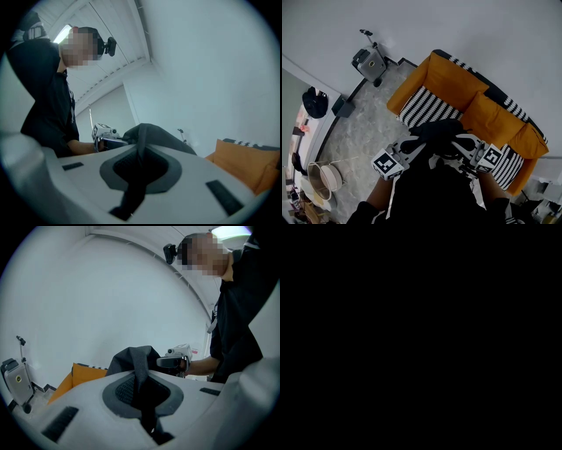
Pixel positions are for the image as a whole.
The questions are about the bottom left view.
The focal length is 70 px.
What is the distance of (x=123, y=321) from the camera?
0.722m

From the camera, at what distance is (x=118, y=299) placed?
2.228 feet

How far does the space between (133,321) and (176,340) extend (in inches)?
34.95

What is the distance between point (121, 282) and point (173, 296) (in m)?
0.913

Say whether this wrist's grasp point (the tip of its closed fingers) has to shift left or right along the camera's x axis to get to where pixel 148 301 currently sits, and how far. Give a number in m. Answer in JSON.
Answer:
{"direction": "right", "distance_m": 0.098}

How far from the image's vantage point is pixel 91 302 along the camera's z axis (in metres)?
0.556

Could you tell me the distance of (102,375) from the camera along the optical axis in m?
0.547

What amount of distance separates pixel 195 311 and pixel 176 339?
1123 millimetres

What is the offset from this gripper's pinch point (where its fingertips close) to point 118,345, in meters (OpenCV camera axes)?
(-0.249, 0.038, 0.609)

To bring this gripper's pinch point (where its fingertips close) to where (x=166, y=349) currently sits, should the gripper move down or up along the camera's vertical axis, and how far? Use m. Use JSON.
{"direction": "down", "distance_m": 0.144}

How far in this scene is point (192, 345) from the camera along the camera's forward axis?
1309 millimetres

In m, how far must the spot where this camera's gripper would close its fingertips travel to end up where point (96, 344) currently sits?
0.684

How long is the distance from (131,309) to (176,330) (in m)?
0.880

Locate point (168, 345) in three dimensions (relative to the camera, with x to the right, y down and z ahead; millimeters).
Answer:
(476, 136, 1054)

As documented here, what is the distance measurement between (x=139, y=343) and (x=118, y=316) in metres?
0.420

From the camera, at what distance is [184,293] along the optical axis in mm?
1175

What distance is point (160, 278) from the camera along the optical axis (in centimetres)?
88.3

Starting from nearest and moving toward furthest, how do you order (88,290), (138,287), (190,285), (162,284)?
(88,290)
(138,287)
(162,284)
(190,285)

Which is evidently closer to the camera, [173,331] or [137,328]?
[137,328]

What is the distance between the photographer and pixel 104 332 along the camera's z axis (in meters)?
0.646

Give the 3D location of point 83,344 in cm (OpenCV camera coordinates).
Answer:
(-58.0, 7.4, 55.0)

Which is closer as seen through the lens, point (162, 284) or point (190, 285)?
point (162, 284)

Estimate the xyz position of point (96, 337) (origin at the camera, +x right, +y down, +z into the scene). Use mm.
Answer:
(-455, -2, 607)

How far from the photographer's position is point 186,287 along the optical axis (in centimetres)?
121.0

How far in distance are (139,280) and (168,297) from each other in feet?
1.812

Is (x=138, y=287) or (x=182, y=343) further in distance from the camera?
(x=182, y=343)

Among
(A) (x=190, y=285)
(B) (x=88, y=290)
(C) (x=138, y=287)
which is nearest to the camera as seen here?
(B) (x=88, y=290)
